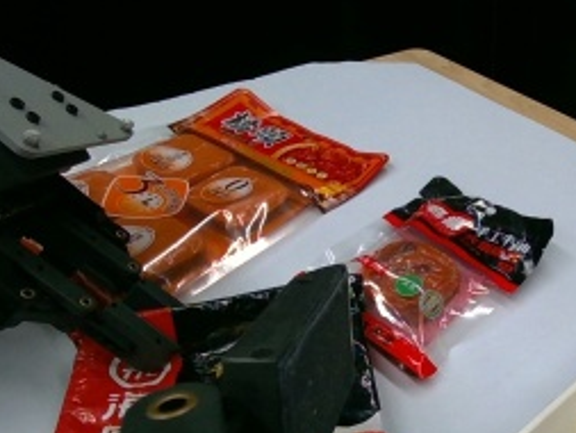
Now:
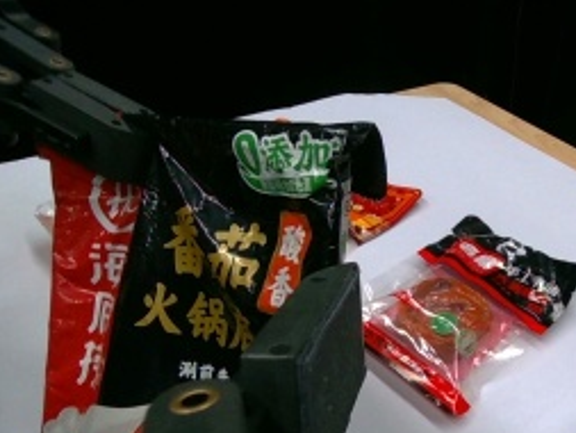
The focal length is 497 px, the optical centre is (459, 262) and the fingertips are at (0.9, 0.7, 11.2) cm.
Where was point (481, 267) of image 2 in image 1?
[449, 229]
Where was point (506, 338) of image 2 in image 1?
[474, 298]
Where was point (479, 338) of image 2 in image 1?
[446, 299]
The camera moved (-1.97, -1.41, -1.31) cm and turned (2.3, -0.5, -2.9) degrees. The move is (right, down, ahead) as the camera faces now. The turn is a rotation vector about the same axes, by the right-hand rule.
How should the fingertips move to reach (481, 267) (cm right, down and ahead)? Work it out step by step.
Match in image 1: (449, 229)
Lens distortion: small
Without the rotation = (449, 229) rotated by (-2.3, 0.5, 2.9) degrees = (455, 249)
Parallax in x = 455 - 481 = -26 px
Pixels from centre = 455 - 459 = -4 px
Depth = (focal length × move right - pixels from centre × move ahead) / parallax = (497 × (-1.97) - (-4) × (-1.31)) / (-26) = (-979.09 - 5.24) / (-26) = -984.33 / (-26) = 37.9 cm
Right of the camera = (x - centre x) × depth / focal length = (481 - 459) × 37.9 / 497 = 1.7 cm
Down from the camera = (y - centre y) × depth / focal length = (267 - 262) × 37.9 / 497 = 0.4 cm
Offset = (right, down, depth) - fingertips = (1.7, 0.4, 37.9) - (0.9, 0.7, 11.2) = (0.8, -0.3, 26.7) cm
If I closed now, would that point be between the fingertips? no
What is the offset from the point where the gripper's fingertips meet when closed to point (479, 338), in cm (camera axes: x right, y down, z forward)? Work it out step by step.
Match in image 1: (446, 299)
Lens distortion: small
Without the rotation = (446, 299) rotated by (-2.3, 0.5, 2.9) degrees = (448, 319)
Parallax in x = 448 - 479 = -31 px
Pixels from centre = 448 - 459 = -11 px
Depth = (focal length × move right - pixels from centre × move ahead) / parallax = (497 × (-1.97) - (-11) × (-1.31)) / (-31) = (-979.09 - 14.41) / (-31) = -993.5 / (-31) = 32.0 cm
Right of the camera = (x - centre x) × depth / focal length = (479 - 459) × 32.0 / 497 = 1.3 cm
Down from the camera = (y - centre y) × depth / focal length = (338 - 262) × 32.0 / 497 = 4.9 cm
Offset = (right, down, depth) - fingertips = (1.3, 4.9, 32.0) - (0.9, 0.7, 11.2) = (0.4, 4.2, 20.8) cm
If I closed now, would that point be between the fingertips? no
